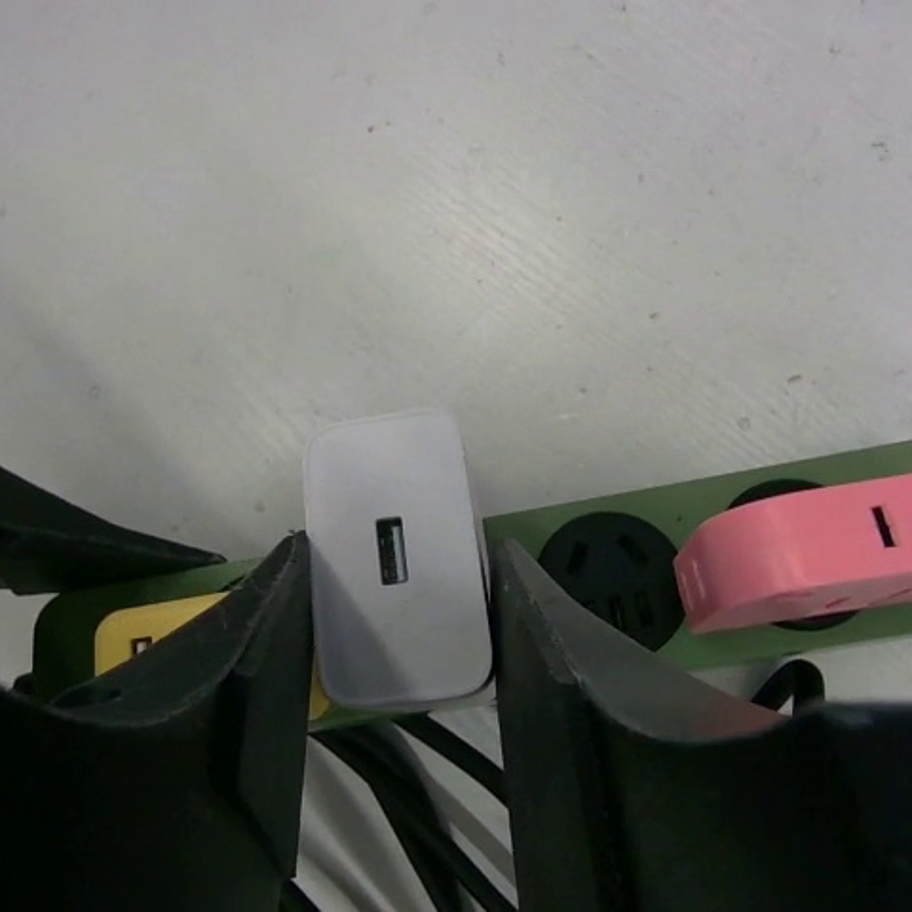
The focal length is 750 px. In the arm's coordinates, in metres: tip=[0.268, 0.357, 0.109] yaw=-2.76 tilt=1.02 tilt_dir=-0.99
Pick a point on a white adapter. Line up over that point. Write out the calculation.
White adapter: at (394, 532)
Spot straight below the gripper: (405, 557)
Error right in the image ≈ 0.000 m
Error up in the image ≈ 0.005 m
Image right, in the arm's axes = (cos(yaw), sin(yaw)) = (cos(-2.76), sin(-2.76)) = (-0.928, -0.372)
Image up, in the arm's axes = (-sin(yaw), cos(yaw)) = (0.372, -0.928)
Move = error right * image right + error up * image up = 0.000 * (-0.928, -0.372) + 0.005 * (0.372, -0.928) = (0.002, -0.005) m
Target = tip + move = (0.268, 0.357) + (0.002, -0.005) = (0.270, 0.352) m
Distance to move = sqrt(0.002^2 + (-0.005)^2) = 0.005 m
Lined up already (within 0.02 m)? 0.005 < 0.02, so yes
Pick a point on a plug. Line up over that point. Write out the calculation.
Plug: at (880, 542)
Spot straight below the gripper: (405, 557)
Error right in the image ≈ 0.084 m
Error up in the image ≈ 0.004 m
Image right, in the arm's axes = (cos(yaw), sin(yaw)) = (cos(-2.76), sin(-2.76)) = (-0.928, -0.372)
Image up, in the arm's axes = (-sin(yaw), cos(yaw)) = (0.372, -0.928)
Move = error right * image right + error up * image up = 0.084 * (-0.928, -0.372) + 0.004 * (0.372, -0.928) = (-0.076, -0.035) m
Target = tip + move = (0.268, 0.357) + (-0.076, -0.035) = (0.192, 0.322) m
Distance to move = sqrt((-0.076)^2 + (-0.035)^2) = 0.084 m
Lined up already (within 0.02 m)? 0.084 >= 0.02, so no
